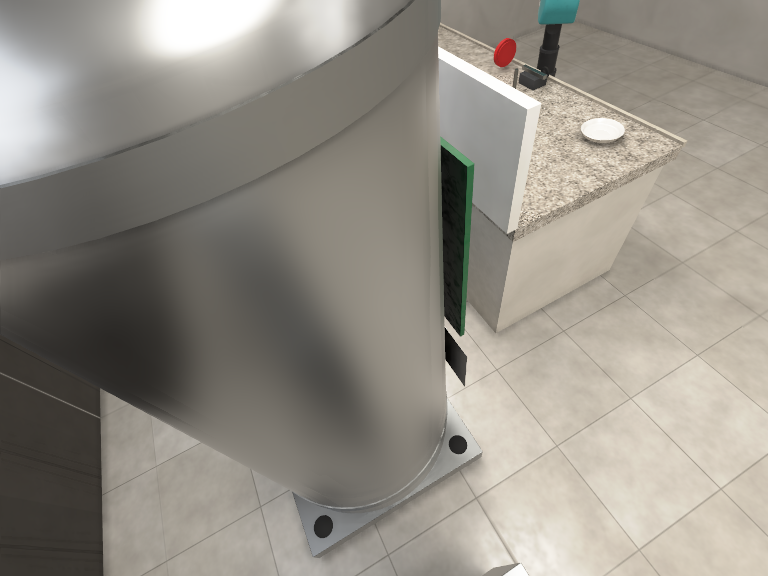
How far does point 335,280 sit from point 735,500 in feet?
6.716

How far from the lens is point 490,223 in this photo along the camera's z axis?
1667 mm

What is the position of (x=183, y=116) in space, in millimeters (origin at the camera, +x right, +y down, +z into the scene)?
(-149, -127, 282)

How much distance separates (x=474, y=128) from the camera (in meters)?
1.351

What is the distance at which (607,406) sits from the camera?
72.73 inches

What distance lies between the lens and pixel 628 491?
5.344 feet

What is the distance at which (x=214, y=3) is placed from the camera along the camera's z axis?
10.37 inches

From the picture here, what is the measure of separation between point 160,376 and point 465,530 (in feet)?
5.195

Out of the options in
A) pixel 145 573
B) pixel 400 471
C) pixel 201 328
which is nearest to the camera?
pixel 201 328

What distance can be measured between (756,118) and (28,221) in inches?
171.67

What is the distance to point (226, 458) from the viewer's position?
1.951m

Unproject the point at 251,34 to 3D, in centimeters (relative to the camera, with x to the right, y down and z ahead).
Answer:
(-9.6, -18.3, 27.4)

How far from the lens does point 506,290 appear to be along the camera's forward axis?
1.852m

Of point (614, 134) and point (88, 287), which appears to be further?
point (614, 134)

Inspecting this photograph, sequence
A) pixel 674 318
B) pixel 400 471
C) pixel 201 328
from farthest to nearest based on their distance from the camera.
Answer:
pixel 674 318 > pixel 400 471 > pixel 201 328

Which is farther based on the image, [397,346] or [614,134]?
[614,134]

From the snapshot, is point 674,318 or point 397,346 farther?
point 674,318

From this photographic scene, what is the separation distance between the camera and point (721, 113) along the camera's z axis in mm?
3070

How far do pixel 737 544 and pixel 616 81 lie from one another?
3.695 metres

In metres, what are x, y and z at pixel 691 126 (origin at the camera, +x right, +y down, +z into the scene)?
(2.450, -1.287, 3.024)

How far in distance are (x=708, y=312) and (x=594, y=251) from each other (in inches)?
28.52

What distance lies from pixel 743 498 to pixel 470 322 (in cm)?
135.3

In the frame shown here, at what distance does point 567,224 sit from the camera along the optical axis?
1.685 metres
